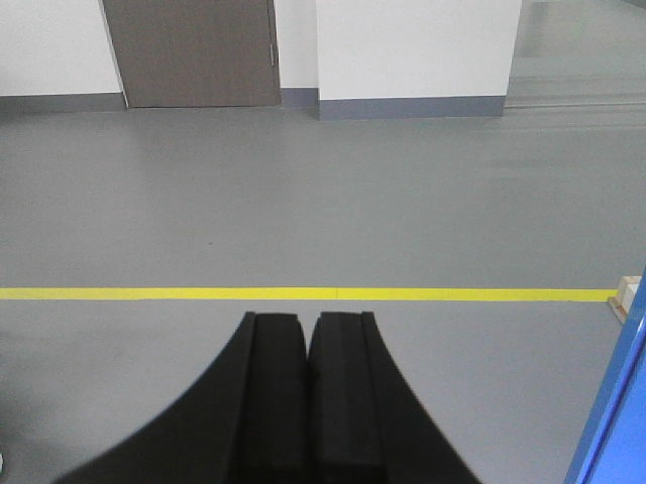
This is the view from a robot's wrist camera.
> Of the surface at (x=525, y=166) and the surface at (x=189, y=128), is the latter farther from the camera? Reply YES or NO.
YES
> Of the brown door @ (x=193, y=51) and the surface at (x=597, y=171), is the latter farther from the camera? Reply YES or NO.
NO
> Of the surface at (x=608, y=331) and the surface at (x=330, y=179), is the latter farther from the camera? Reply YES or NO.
YES
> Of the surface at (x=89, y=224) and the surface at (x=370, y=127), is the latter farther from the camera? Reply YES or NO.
YES
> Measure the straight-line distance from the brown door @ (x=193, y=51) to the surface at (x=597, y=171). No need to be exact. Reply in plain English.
Approximately 2.1 metres.
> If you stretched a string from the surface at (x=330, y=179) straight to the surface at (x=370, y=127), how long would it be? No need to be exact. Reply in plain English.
approx 0.6 metres
